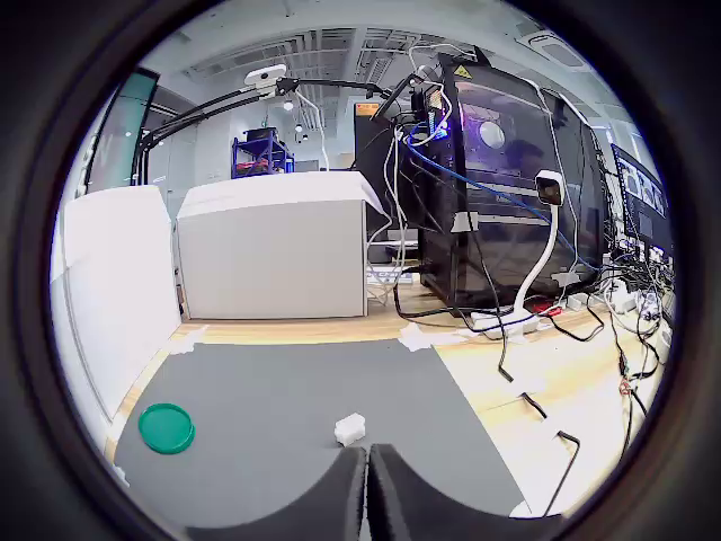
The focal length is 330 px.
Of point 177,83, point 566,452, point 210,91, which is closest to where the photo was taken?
point 566,452

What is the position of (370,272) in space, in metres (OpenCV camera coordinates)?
(0.015, -0.018, 0.803)

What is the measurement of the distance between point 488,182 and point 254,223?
0.385 metres

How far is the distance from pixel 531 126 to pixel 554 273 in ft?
0.988

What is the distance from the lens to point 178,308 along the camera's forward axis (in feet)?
1.597

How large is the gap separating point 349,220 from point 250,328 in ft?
0.777

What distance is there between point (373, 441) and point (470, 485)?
10.6cm

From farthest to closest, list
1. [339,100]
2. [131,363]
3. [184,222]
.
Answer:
[339,100] → [184,222] → [131,363]

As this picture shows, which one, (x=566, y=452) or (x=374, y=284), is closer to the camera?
(x=566, y=452)

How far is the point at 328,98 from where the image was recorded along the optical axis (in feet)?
15.475

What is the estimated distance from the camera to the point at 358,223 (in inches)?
19.39

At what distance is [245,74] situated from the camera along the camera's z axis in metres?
3.447

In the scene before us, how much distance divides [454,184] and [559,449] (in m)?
0.425

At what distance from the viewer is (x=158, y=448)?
17.4 centimetres

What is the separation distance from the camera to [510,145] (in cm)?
44.7

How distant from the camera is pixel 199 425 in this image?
0.242 m

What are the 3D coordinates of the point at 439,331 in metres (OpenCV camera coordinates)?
(0.114, 0.079, 0.468)

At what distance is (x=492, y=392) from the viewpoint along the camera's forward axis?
0.981ft

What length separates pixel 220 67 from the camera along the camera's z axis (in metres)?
2.985

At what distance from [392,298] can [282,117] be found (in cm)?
530.4

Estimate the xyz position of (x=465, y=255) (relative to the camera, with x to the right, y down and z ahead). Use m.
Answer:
(0.163, -0.039, 0.493)

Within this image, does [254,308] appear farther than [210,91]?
No

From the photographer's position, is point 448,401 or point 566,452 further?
point 448,401
